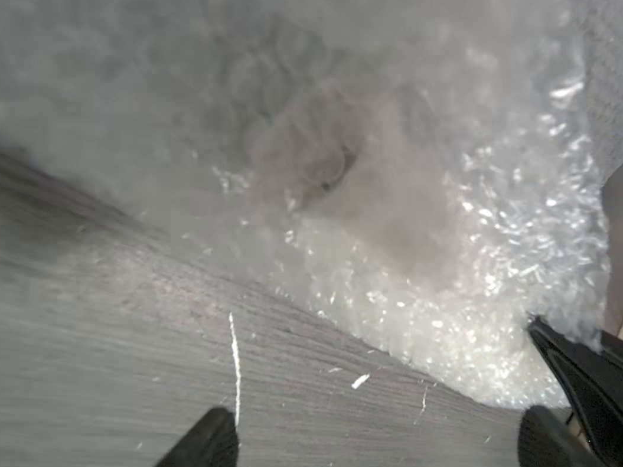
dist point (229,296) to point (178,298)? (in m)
0.018 meters
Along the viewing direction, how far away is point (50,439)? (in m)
0.143 meters
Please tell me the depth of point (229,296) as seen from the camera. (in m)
0.154 meters
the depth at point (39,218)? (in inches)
4.5 inches
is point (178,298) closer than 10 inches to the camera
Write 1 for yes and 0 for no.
1
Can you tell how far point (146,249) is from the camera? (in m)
0.131 meters
